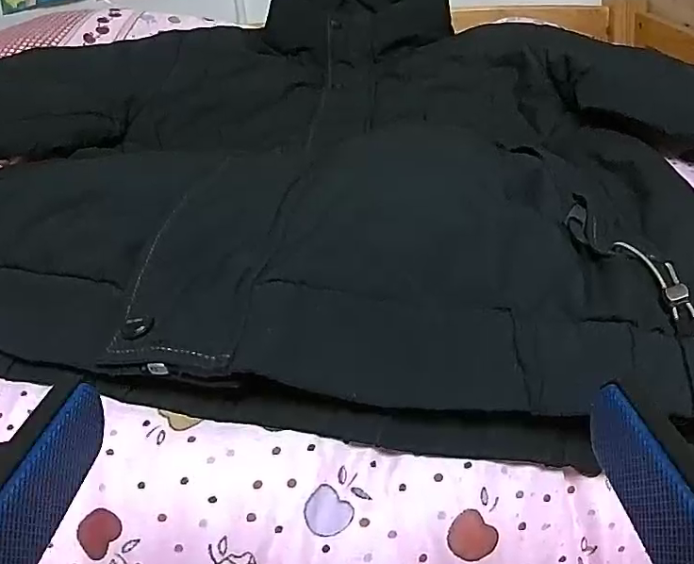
Distance from the spot at (231, 224) to the spot at (577, 541) in centimeters? A rough figure will do. Approx. 20 centimeters.
Find which of the spot at (648, 253) and the spot at (577, 541) lies farther from the camera. The spot at (648, 253).
Estimate depth: the spot at (231, 224). [centimeters] A rough figure will do. Approx. 26 centimeters.
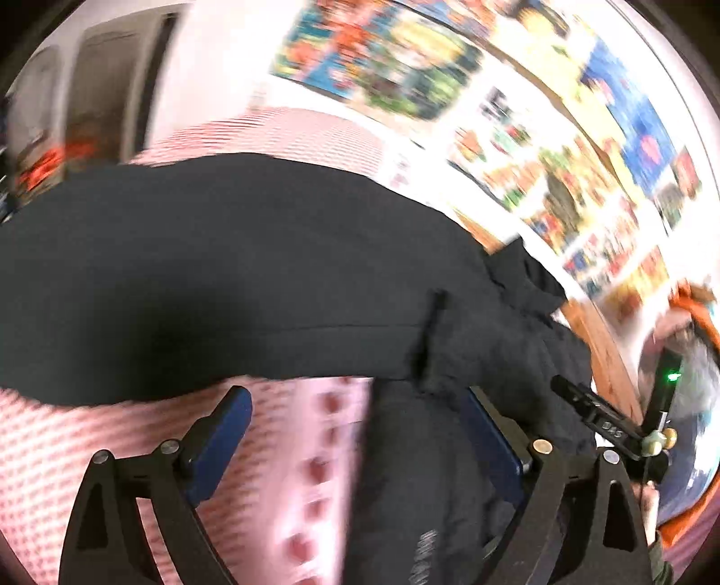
Distance from the spot at (365, 84) to the spot at (535, 149) in centimeters? A rough figure will do. Approx. 49 centimeters.
Find which of the spot at (511, 448) and the spot at (480, 240) lies farther from the camera. The spot at (480, 240).
Estimate depth: the spot at (394, 449). [centimeters] A rough figure will do. Approx. 20 centimeters.
